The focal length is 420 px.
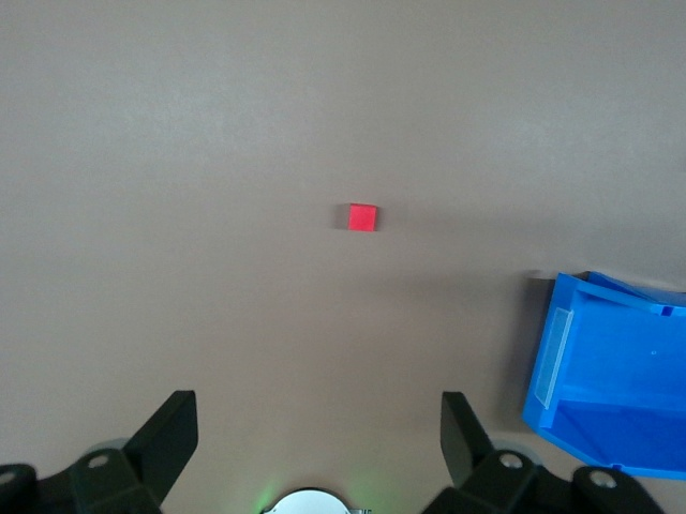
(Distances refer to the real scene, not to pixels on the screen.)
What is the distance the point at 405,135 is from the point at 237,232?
28.2 centimetres

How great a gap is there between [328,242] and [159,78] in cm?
32.5

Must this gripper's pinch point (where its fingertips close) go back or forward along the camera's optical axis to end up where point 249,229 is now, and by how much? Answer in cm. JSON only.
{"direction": "forward", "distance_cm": 45.0}

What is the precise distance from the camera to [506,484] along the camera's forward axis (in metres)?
0.10

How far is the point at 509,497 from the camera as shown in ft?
0.30

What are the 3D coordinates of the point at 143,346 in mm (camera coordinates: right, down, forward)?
(-321, 134, 652)

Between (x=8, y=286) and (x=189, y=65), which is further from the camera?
(x=8, y=286)

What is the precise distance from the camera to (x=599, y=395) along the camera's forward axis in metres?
0.68

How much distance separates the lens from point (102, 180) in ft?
1.95

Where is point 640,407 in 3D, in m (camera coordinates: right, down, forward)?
(0.491, 0.244, 0.687)

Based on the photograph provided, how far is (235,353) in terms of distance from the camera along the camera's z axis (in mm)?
657

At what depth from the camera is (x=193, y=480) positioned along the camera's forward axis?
2.324ft

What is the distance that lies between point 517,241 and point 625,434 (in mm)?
332

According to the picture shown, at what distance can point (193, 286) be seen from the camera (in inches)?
24.87

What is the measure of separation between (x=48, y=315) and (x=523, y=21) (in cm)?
81.4

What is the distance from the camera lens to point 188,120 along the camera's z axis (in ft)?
1.90

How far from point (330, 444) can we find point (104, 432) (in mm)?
377

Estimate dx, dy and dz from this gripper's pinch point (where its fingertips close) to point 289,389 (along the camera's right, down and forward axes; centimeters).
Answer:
(-8.1, 14.5, 50.8)

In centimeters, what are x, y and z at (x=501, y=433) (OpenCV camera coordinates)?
(26.2, 29.1, 69.9)

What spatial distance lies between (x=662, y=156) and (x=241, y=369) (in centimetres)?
71.2

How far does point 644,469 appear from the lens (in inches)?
21.69

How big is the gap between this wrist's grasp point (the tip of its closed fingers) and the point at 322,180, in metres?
0.47

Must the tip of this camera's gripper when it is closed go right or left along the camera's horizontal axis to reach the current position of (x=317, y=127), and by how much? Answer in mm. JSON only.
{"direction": "left", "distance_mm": 30}

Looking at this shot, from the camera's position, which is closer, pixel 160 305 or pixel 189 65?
pixel 189 65
